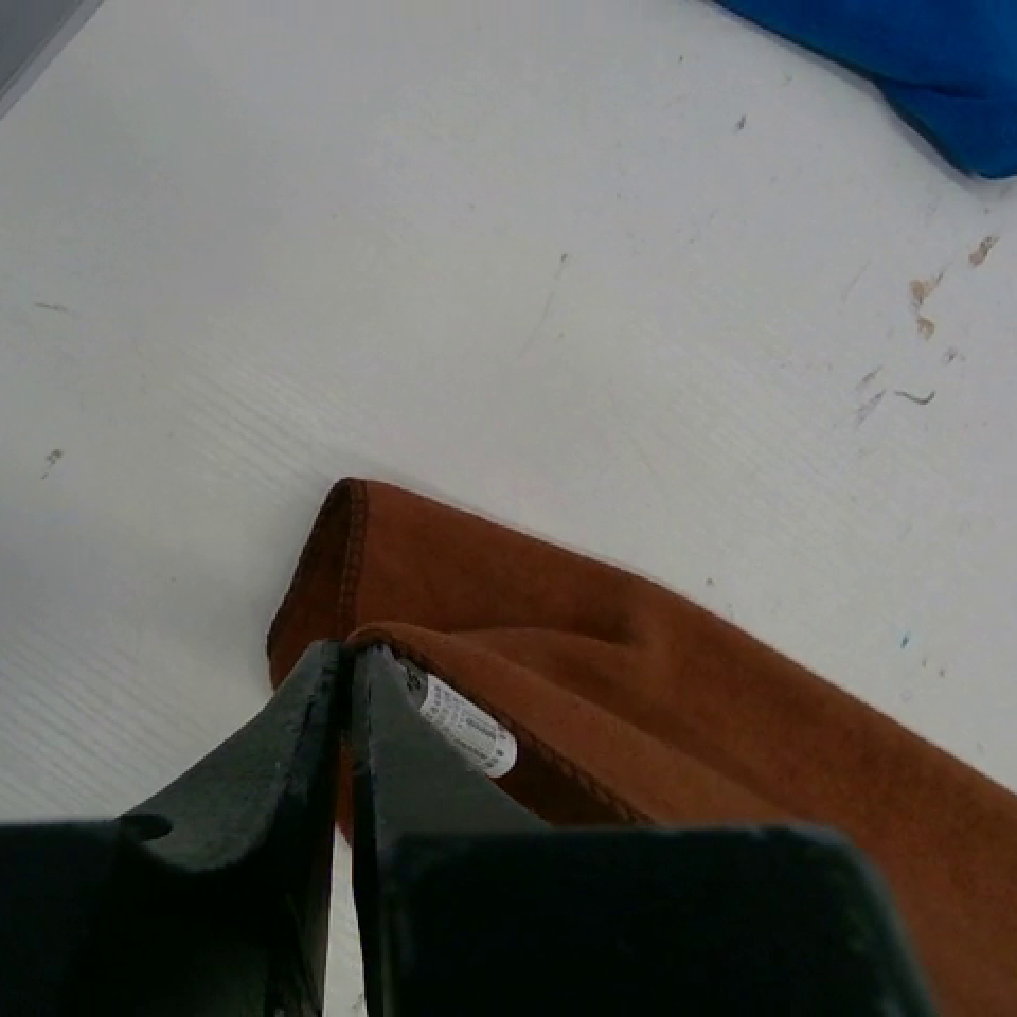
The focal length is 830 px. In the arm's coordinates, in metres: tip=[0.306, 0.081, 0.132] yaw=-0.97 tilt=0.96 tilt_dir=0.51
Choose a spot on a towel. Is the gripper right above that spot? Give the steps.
Towel: at (969, 68)
Where the gripper would land: (320, 634)
Gap right in the image ≈ 0.232 m
Gap up in the image ≈ 0.205 m
Image right, in the arm's axes = (cos(yaw), sin(yaw)) = (cos(-0.97), sin(-0.97)) = (0.565, -0.825)
Image up, in the arm's axes = (-sin(yaw), cos(yaw)) = (0.825, 0.565)
Move = gap right * image right + gap up * image up = 0.232 * (0.565, -0.825) + 0.205 * (0.825, 0.565) = (0.300, -0.076) m
Goal = tip + move = (0.306, 0.081) + (0.300, -0.076) = (0.606, 0.005) m
Distance to move = sqrt(0.300^2 + (-0.076)^2) = 0.309 m
Lined up (within 0.02 m)? 0.309 >= 0.02, so no
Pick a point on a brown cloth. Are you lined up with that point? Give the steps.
Brown cloth: at (645, 708)
Where the gripper would land: (320, 634)
Gap right in the image ≈ 0.101 m
Gap up in the image ≈ -0.023 m
Image right, in the arm's axes = (cos(yaw), sin(yaw)) = (cos(-0.97), sin(-0.97)) = (0.565, -0.825)
Image up, in the arm's axes = (-sin(yaw), cos(yaw)) = (0.825, 0.565)
Move = gap right * image right + gap up * image up = 0.101 * (0.565, -0.825) + (-0.023) * (0.825, 0.565) = (0.038, -0.096) m
Goal = tip + move = (0.306, 0.081) + (0.038, -0.096) = (0.344, -0.015) m
Distance to move = sqrt(0.038^2 + (-0.096)^2) = 0.103 m
Lined up (within 0.02 m)? 0.103 >= 0.02, so no
